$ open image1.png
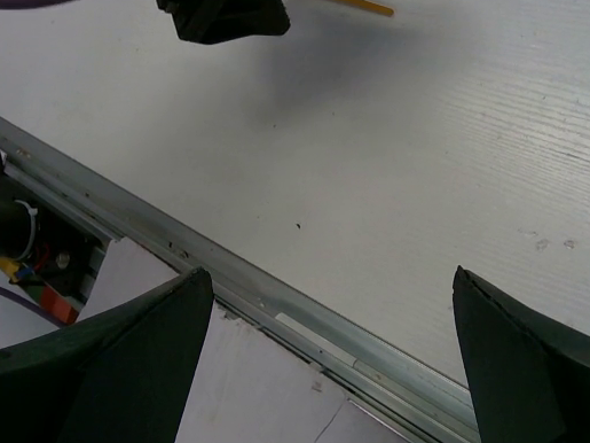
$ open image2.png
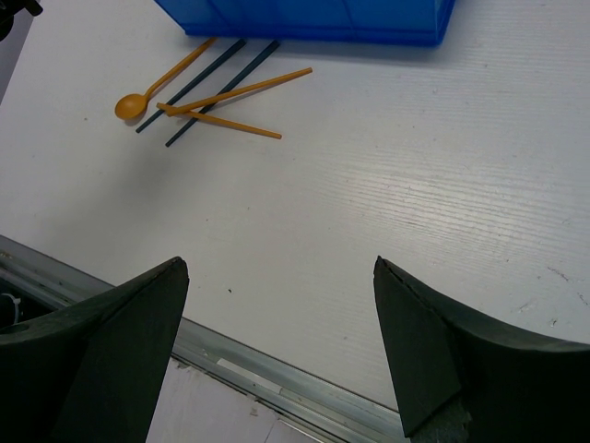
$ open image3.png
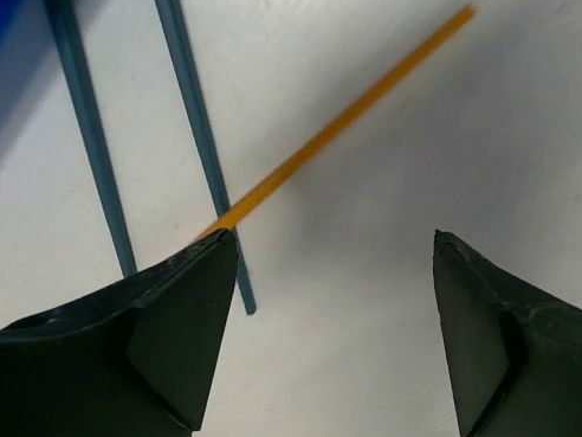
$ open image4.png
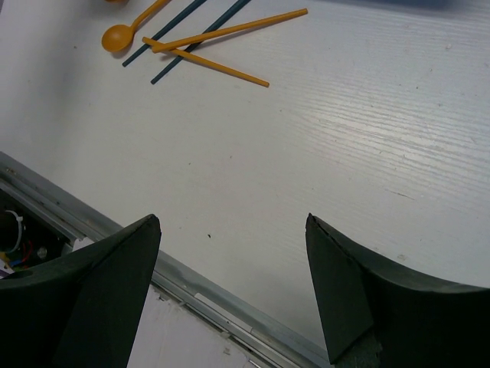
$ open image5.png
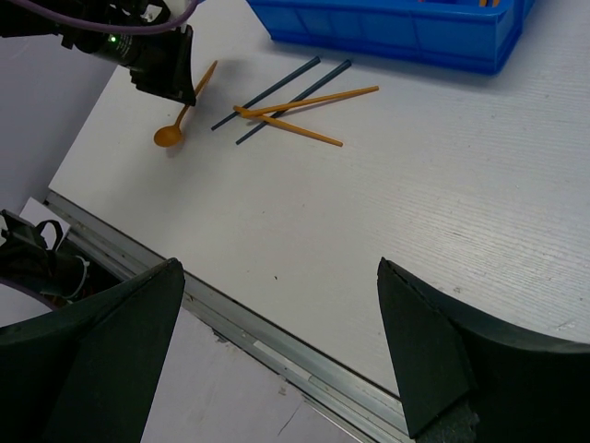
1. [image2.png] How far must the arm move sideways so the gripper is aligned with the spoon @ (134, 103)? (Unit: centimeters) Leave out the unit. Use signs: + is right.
-21.7
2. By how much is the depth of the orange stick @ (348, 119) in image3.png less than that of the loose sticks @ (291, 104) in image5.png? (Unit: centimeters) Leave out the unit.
30.2
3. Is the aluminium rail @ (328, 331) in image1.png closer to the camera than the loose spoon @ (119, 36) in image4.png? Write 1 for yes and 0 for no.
1
